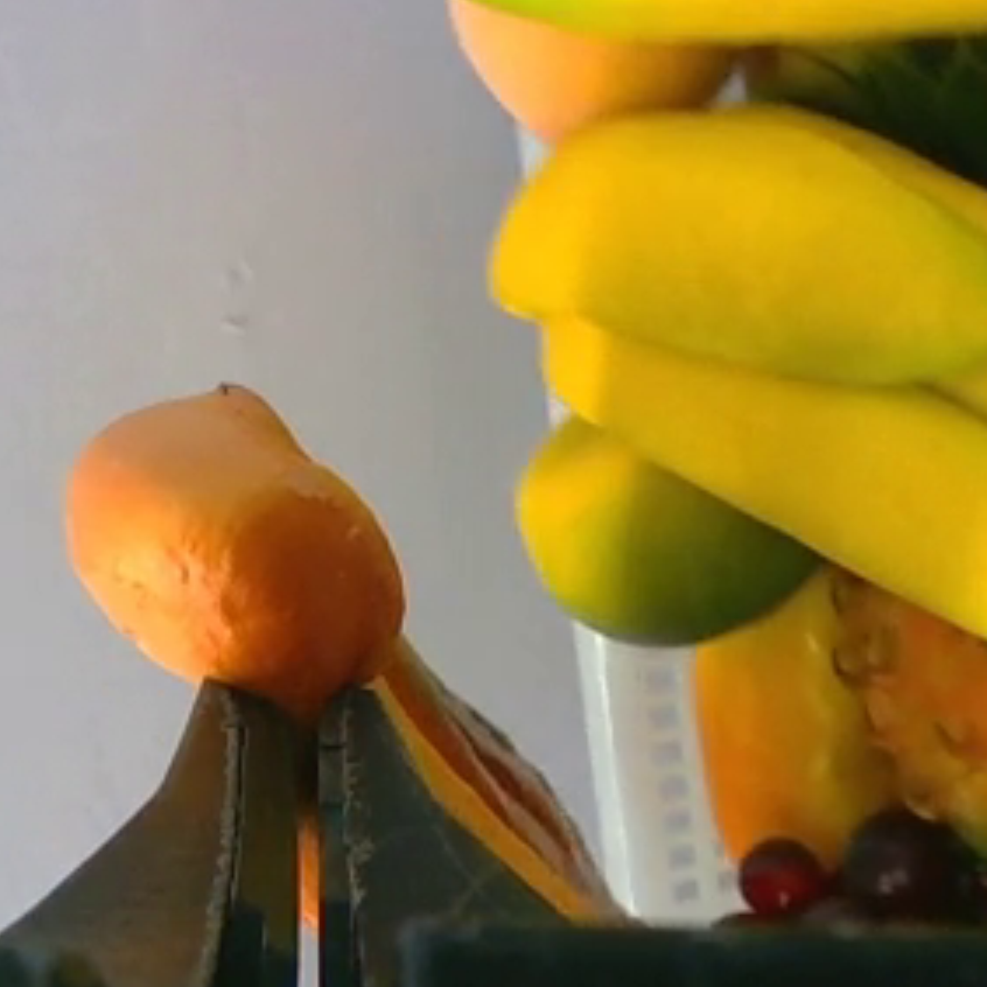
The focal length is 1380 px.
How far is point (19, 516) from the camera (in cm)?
39.1
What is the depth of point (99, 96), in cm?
37.8
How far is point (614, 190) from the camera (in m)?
0.271
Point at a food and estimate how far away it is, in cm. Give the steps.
Pixel: (638, 554)
Opposite edges: (520, 486), (750, 619)
Size in the image = sqrt((750 - 520)^2 + (619 - 486)^2) = 266 px
Actual size: about 6.1 cm
Distance from the camera = focal length * actual size / size in the image = 1380 * 6.1 / 266 = 31.6 cm
